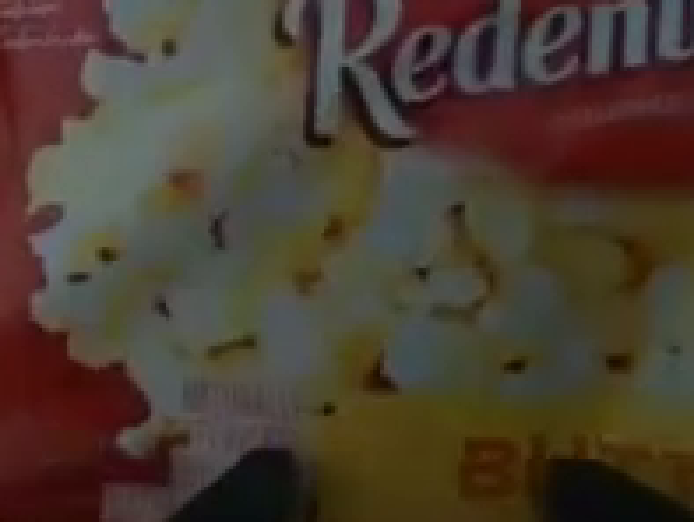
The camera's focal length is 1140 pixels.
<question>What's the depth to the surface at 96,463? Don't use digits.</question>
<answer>ten centimetres</answer>
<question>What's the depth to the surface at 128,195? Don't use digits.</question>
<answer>eleven centimetres</answer>
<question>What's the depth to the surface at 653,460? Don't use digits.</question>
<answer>ten centimetres</answer>
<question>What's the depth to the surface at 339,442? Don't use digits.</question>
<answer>ten centimetres</answer>
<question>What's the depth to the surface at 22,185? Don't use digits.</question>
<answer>eleven centimetres</answer>
